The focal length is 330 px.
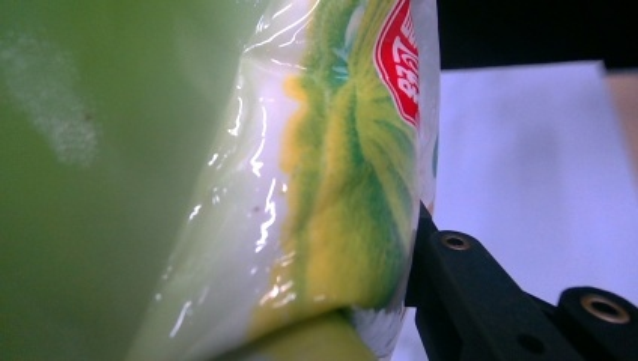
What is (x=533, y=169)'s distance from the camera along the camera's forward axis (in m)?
0.382

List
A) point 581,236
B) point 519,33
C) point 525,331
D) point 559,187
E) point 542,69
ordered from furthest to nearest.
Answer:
point 519,33 > point 542,69 > point 559,187 > point 581,236 > point 525,331

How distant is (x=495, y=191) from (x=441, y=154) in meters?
0.086

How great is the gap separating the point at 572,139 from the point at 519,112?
76 mm

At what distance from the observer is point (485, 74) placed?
1.716 feet

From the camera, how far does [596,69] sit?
0.462 meters

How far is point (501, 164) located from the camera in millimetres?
398

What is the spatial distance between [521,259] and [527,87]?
0.287 metres

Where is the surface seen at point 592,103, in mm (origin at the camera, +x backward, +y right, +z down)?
(-425, 358, -102)

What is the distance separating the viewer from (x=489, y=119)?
1.487 feet

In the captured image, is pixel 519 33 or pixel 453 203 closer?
pixel 453 203

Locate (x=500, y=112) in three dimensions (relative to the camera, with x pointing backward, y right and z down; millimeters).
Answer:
(-458, 255, -97)

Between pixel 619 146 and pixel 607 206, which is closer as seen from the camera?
pixel 607 206

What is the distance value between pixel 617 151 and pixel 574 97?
4.22 inches

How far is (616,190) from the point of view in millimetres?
338

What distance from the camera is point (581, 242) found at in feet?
1.024

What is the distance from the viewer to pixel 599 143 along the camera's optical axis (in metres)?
0.381

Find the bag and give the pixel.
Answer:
(301, 187)
